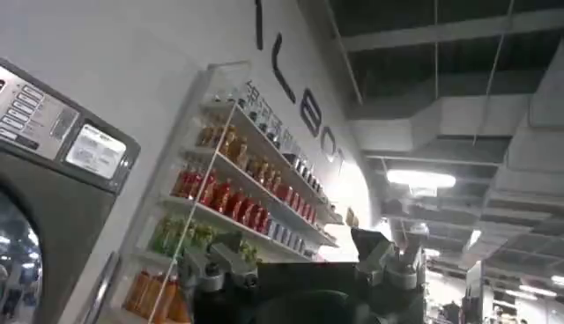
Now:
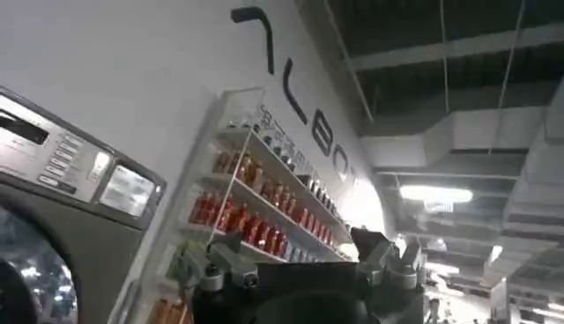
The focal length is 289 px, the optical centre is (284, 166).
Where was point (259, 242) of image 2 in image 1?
[242, 218]
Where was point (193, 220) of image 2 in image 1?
[175, 193]
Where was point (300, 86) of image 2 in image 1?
[289, 64]
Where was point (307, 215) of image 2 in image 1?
[293, 193]
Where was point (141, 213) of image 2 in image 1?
[112, 176]
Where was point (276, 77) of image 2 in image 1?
[264, 54]
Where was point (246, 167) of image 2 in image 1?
[230, 142]
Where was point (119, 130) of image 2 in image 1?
[97, 98]
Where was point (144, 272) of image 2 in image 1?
[124, 244]
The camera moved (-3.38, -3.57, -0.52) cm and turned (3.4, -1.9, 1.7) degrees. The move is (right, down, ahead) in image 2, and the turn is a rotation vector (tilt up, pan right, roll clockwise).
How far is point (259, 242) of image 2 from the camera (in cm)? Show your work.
In image 1: (242, 218)
Lens distortion: small
With the camera's turn undone = (242, 218) rotated by (-3.4, 1.9, -1.7) degrees = (253, 237)
Disparity in x = 253 - 259 = -6 px, too small to triangulate
Estimated depth ≈ 179.9 cm
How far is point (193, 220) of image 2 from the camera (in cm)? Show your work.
In image 1: (175, 193)
Lens distortion: small
With the camera's turn undone = (175, 193) rotated by (-3.4, 1.9, -1.7) degrees = (186, 213)
Disparity in x = 186 - 193 = -7 px, too small to triangulate
Estimated depth ≈ 153.8 cm
